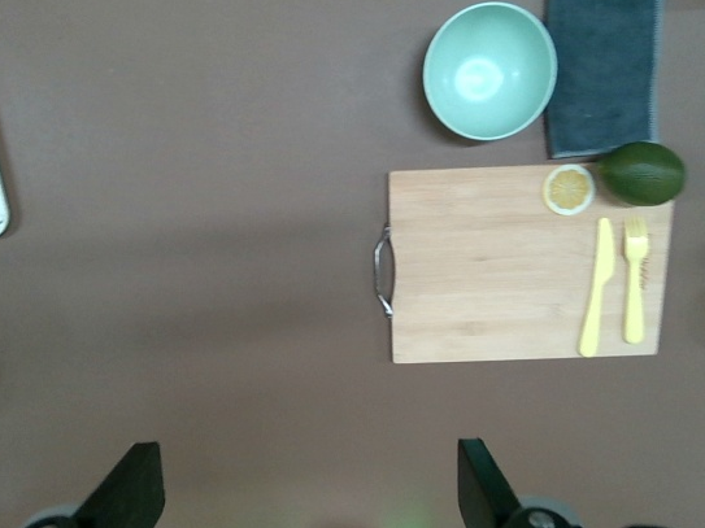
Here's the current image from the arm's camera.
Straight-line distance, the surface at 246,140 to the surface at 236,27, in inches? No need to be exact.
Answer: Estimated: 5 in.
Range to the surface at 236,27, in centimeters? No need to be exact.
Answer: I'd estimate 55 cm.
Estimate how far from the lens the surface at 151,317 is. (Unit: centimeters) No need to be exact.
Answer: Maybe 62 cm.
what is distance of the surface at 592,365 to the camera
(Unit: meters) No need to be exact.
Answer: Estimated at 0.64 m.
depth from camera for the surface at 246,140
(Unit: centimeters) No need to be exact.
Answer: About 57 cm.
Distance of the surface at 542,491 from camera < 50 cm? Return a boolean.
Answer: false
